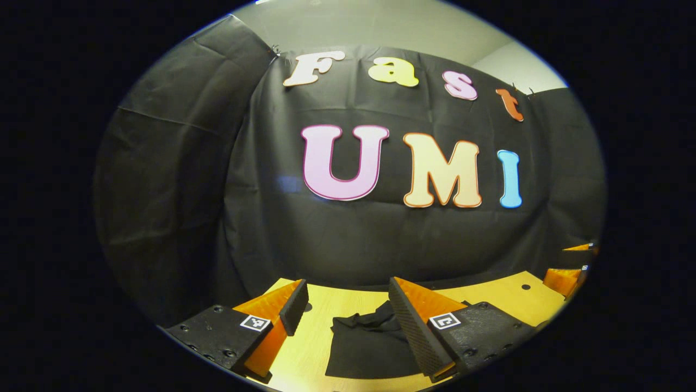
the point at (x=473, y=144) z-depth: 0.535 m
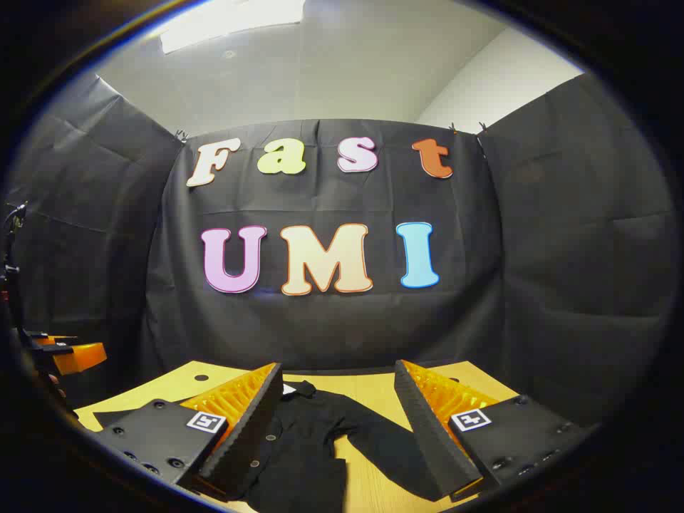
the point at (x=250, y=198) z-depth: 0.950 m
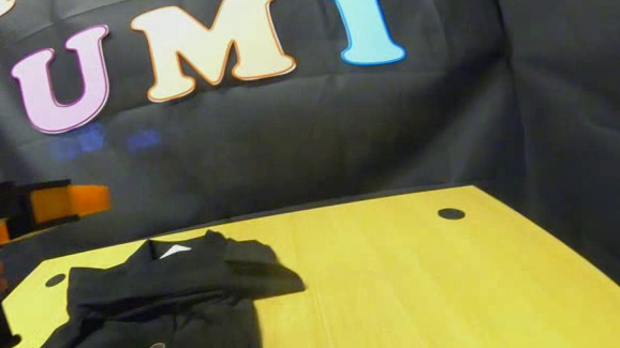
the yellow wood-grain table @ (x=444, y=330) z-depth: 0.310 m
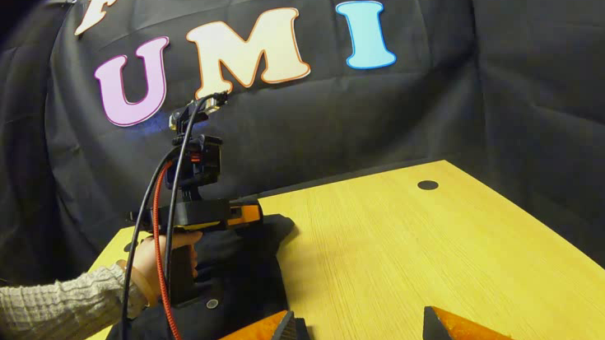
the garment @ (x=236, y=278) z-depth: 0.396 m
